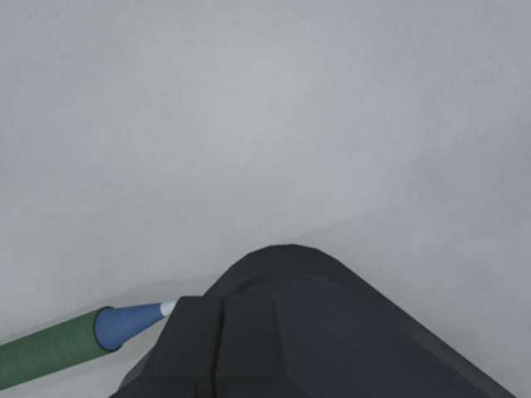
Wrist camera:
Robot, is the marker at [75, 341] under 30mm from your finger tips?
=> nope
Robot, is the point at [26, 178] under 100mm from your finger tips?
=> yep
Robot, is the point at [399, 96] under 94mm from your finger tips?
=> yep
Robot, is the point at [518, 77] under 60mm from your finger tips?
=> nope
